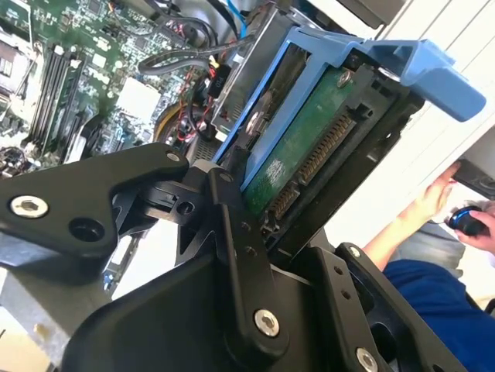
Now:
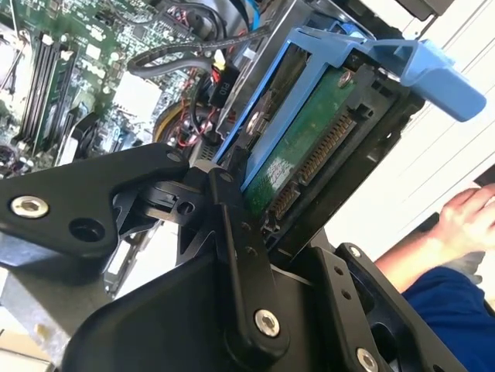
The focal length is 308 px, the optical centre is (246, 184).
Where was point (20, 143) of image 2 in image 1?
[29, 145]
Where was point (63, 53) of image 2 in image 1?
[72, 61]
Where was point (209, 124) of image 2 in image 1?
[204, 123]
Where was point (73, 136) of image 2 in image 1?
[82, 134]
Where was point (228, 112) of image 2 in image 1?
[220, 109]
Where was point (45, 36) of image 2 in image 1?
[57, 46]
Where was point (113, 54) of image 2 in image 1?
[117, 62]
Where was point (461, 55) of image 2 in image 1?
hidden
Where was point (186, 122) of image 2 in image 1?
[183, 122]
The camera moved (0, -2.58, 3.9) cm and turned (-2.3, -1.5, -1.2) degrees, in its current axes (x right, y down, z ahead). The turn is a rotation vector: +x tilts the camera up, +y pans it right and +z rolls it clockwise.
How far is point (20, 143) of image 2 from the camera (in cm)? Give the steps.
Same point in image 1: (29, 145)
Lens distortion: small
Without the rotation = (29, 145) rotated by (2.3, 1.5, 1.2) degrees = (41, 129)
Shift in x = 41 − 20 = 21 px
Pixels from centre = 41 − 246 = -205 px
Depth = (focal length × move right − pixels from centre × move ahead) / shift = (308 × 0 − (-205) × 3.9) / 21 = (0 − (-799.5)) / 21 = 799.5 / 21 = 38.1 cm
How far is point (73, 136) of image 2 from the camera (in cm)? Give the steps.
Same point in image 1: (82, 134)
Lens distortion: small
Without the rotation = (82, 134) rotated by (2.3, 1.5, 1.2) degrees = (92, 119)
Shift in x = 92 − 73 = 19 px
Pixels from centre = 92 − 246 = -154 px
Depth = (focal length × move right − pixels from centre × move ahead) / shift = (308 × 0 − (-154) × 3.9) / 19 = (0 − (-600.6)) / 19 = 600.6 / 19 = 31.6 cm
